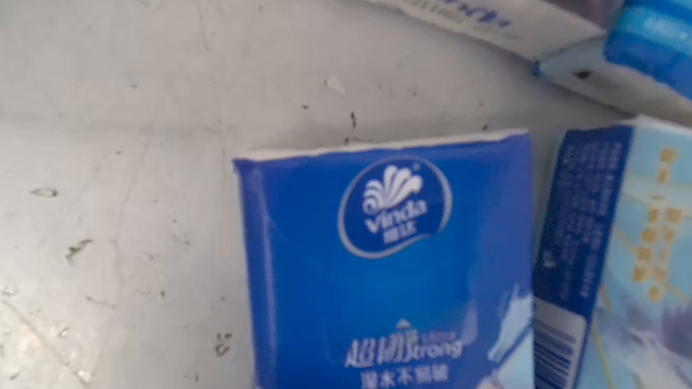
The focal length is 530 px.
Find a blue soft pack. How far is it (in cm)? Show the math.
Pixel: (386, 325)
Opposite edges: (255, 367), (531, 347)
Size in the image = sqrt((531 - 255)^2 + (367 - 347)^2) = 277 px
Physical size ≈ 4.8 cm
Distance from the camera = focal length * physical size / size in the image = 530 * 4.8 / 277 = 9.2 cm
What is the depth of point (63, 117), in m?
0.107
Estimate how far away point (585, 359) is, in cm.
10.4
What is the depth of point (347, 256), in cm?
8.6
